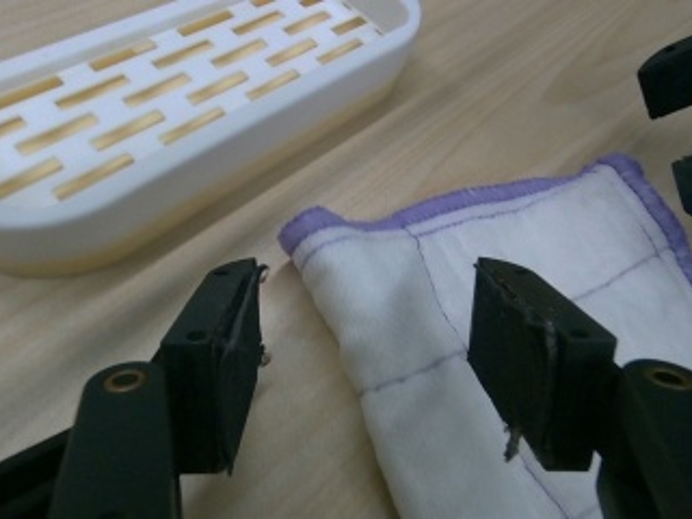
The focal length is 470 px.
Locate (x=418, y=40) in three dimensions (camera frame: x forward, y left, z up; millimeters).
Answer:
(200, -31, 93)

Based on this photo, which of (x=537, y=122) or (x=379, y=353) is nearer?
(x=379, y=353)

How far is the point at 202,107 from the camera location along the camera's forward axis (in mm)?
140

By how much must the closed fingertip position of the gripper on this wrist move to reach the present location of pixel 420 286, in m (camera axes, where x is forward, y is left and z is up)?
(0.002, -0.012, 0.001)

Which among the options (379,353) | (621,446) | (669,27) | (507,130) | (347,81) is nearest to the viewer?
(621,446)

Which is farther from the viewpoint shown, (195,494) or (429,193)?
(429,193)

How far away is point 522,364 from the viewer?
76mm

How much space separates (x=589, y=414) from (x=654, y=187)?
15.5cm

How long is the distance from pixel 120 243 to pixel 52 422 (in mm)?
44

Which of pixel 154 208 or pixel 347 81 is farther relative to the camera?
pixel 347 81

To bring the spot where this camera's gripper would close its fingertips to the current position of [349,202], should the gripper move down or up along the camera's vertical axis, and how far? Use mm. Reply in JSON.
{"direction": "up", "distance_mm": 26}

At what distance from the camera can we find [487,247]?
0.453ft

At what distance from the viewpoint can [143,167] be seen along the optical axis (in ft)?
0.365

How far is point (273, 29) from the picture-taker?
0.537 feet

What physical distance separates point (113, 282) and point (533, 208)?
0.419ft

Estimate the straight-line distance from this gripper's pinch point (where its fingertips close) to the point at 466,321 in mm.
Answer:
25

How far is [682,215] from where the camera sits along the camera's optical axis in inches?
7.17

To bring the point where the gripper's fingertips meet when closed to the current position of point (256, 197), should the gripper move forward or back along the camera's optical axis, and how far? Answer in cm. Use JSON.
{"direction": "forward", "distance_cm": 2.9}

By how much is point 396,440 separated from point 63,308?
8.7cm

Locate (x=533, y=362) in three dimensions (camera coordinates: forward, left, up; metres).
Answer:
(0.073, -0.029, -0.016)

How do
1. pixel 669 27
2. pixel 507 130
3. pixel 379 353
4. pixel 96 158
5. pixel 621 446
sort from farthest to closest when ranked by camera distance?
pixel 669 27 > pixel 507 130 > pixel 96 158 > pixel 379 353 > pixel 621 446

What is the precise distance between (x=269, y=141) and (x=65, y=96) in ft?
0.195

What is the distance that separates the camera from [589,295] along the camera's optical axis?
0.136 meters

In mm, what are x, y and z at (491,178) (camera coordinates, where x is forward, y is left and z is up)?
(169, -52, 29)

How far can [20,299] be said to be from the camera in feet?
0.372

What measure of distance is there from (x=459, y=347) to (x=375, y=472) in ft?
0.119

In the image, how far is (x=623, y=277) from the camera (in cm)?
14.4
